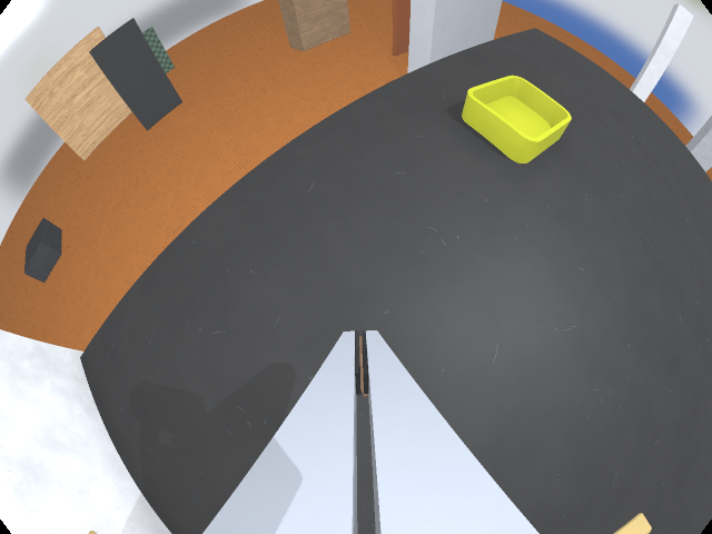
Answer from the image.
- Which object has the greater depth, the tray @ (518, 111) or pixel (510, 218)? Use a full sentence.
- For the tray @ (518, 111) versus pixel (510, 218), the deeper object is the tray @ (518, 111).
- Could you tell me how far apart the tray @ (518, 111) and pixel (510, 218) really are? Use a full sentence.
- The real-world distance between the tray @ (518, 111) and pixel (510, 218) is approximately 7.7 inches.
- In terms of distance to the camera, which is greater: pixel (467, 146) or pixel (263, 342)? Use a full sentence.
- Measured from the camera, the farther of pixel (467, 146) and pixel (263, 342) is pixel (467, 146).
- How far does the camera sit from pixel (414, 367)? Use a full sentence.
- In this image, the depth of pixel (414, 367) is roughly 7.7 inches.
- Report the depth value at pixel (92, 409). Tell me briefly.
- Judging by eye, pixel (92, 409) is 7.1 inches from the camera.
